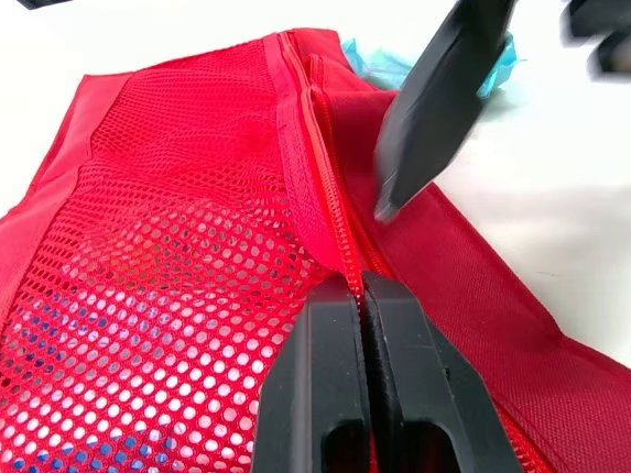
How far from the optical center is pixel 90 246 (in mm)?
135

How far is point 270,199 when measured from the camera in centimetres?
13.3

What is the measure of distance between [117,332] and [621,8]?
155mm

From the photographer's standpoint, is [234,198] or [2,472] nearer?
[2,472]

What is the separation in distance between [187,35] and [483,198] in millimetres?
360

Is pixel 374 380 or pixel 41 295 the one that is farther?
pixel 41 295

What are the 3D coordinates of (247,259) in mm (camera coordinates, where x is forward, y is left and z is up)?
(120, 19, -6)

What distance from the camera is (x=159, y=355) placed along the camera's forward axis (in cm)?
10.6

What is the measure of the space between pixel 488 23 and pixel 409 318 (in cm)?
9.8

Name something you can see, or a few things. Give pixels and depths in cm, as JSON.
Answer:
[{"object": "red pouch", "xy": [156, 256], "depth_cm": 12.6}]

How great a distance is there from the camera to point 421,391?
6.0 cm

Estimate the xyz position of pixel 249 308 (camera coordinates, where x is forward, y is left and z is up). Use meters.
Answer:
(0.111, 0.017, -0.019)

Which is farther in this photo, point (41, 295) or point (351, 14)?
point (351, 14)

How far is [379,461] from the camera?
6.6 cm

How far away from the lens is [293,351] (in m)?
0.068

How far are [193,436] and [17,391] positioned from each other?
50mm

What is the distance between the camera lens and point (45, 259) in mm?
138

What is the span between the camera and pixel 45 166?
0.214m
